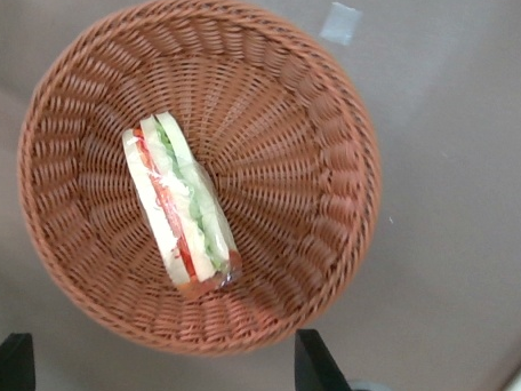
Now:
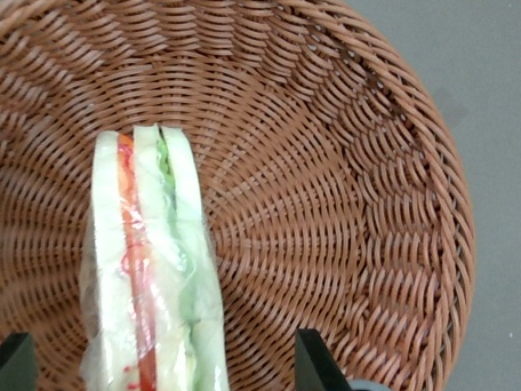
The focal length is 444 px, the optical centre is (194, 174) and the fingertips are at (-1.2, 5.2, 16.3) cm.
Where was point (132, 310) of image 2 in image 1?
[167, 222]
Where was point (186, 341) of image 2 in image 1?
[197, 228]
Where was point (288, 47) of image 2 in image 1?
[258, 47]
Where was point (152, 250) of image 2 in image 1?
[169, 190]
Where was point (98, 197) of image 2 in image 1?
[133, 171]
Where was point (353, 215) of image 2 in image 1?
[313, 156]
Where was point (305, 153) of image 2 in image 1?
[279, 113]
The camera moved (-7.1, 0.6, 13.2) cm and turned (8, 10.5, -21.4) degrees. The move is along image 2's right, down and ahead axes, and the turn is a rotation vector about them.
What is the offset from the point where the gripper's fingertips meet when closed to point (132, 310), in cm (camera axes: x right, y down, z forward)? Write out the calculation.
Same point in image 1: (167, 222)
Lens distortion: small
With the camera's turn undone = (167, 222) rotated by (-8, -10.5, 21.4) degrees = (55, 258)
Disparity in x = 55 - 132 = -77 px
Pixels from centre = 55 - 194 = -139 px
Depth = (focal length * move right - pixels from centre * move ahead) / disparity = (444 * (-7.1) - (-139) * 13.2) / (-77) = (-3152.4 - (-1834.8)) / (-77) = -1317.6 / (-77) = 17.1 cm
Right of the camera = (x - centre x) * depth / focal length = (132 - 194) * 17.1 / 444 = -2.4 cm
Down from the camera = (y - centre y) * depth / focal length = (310 - 174) * 17.1 / 444 = 5.2 cm
Offset = (right, down, depth) - fingertips = (-2.4, 5.2, 17.1) - (-1.2, 5.2, 16.3) = (-1.2, 0.0, 0.8) cm
Is that point where the fingertips would close? maybe
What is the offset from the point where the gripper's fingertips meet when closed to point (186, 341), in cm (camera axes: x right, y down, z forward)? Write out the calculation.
Same point in image 1: (197, 228)
Lens distortion: small
With the camera's turn undone = (197, 228) rotated by (-8, -10.5, 21.4) degrees = (83, 275)
Disparity in x = 83 - 186 = -103 px
Pixels from centre = 83 - 194 = -111 px
Depth = (focal length * move right - pixels from centre * move ahead) / disparity = (444 * (-7.1) - (-111) * 13.2) / (-103) = (-3152.4 - (-1465.2)) / (-103) = -1687.2 / (-103) = 16.4 cm
Right of the camera = (x - centre x) * depth / focal length = (186 - 194) * 16.4 / 444 = -0.3 cm
Down from the camera = (y - centre y) * depth / focal length = (341 - 174) * 16.4 / 444 = 6.2 cm
Offset = (right, down, depth) - fingertips = (-0.3, 6.2, 16.4) - (-1.2, 5.2, 16.3) = (0.9, 1.0, 0.1) cm
Is that point where the fingertips would close? yes
